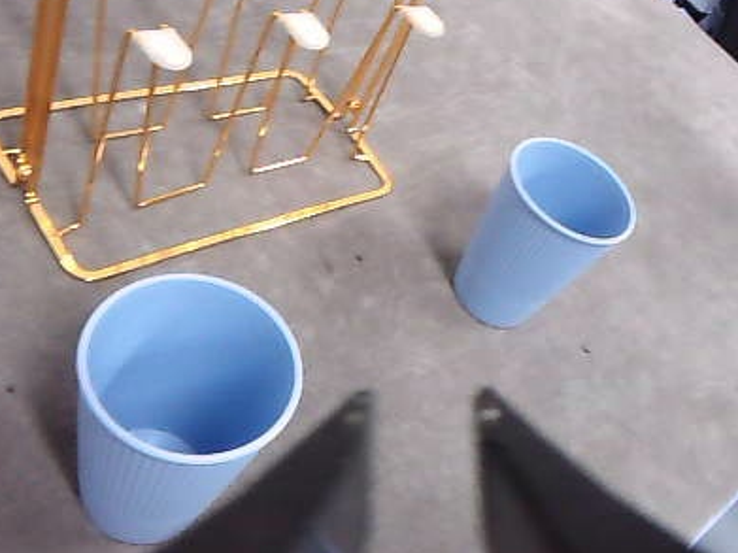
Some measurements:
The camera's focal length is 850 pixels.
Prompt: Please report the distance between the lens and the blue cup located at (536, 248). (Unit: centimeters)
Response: Approximately 47.9 centimeters

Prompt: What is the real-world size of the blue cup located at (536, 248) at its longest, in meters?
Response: Approximately 0.122 meters

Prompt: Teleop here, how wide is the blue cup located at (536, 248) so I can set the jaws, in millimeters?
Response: Approximately 70 millimeters

